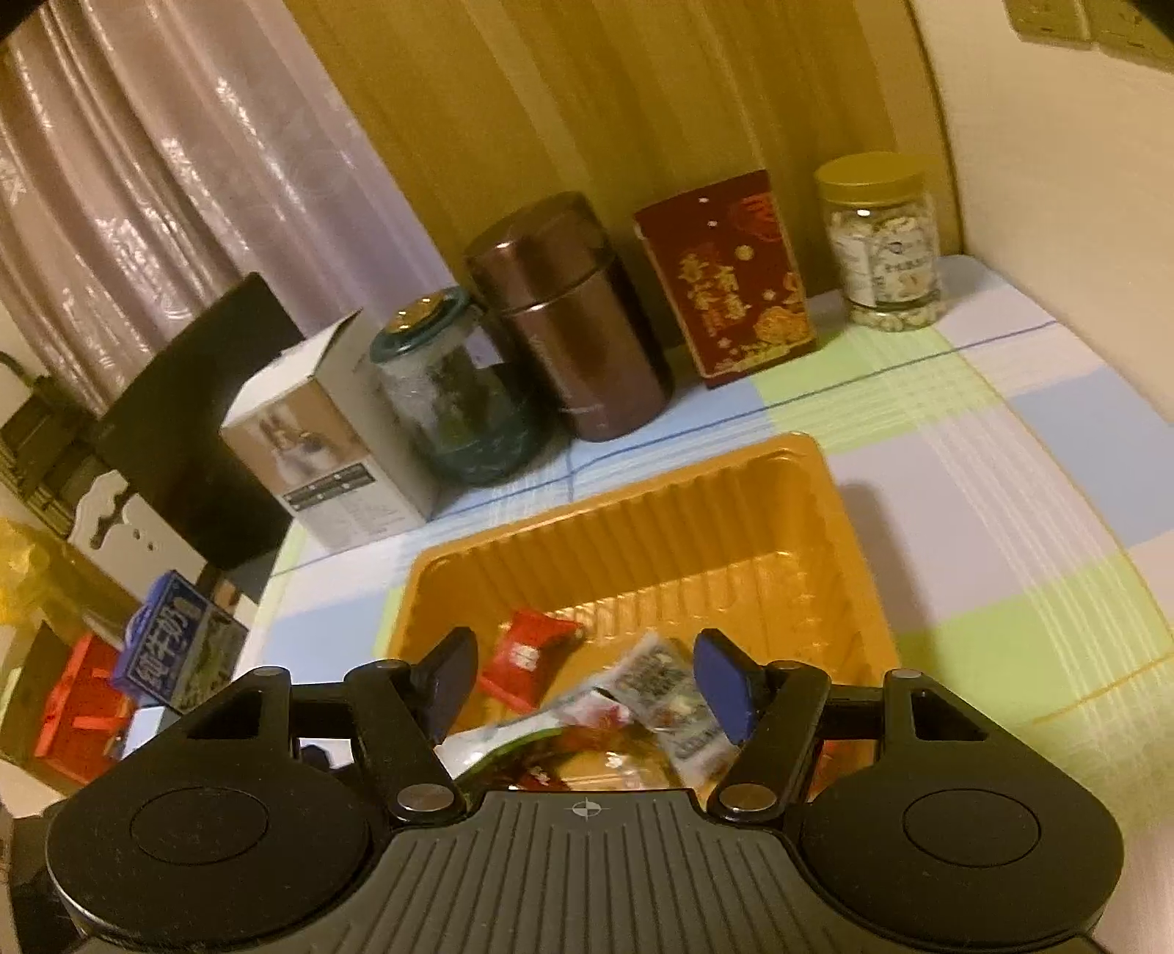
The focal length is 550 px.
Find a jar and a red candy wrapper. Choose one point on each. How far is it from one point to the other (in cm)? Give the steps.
Jar: pixel (878, 207), depth ≈ 33.3 cm
Red candy wrapper: pixel (519, 674), depth ≈ 31.9 cm
Gap across the image ≈ 42.4 cm
Depth gap = 33.3 - 31.9 = 1.4 cm
Distance = √(gap across the image² + depth gap²) = √(42.4² + 1.4²) = 42.4 cm
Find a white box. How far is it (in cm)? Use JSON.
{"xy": [312, 422], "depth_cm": 41.4}
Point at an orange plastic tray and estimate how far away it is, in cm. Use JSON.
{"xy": [743, 544], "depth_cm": 31.8}
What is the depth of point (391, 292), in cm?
129.7
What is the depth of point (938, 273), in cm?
36.7
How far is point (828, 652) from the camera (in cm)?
25.5
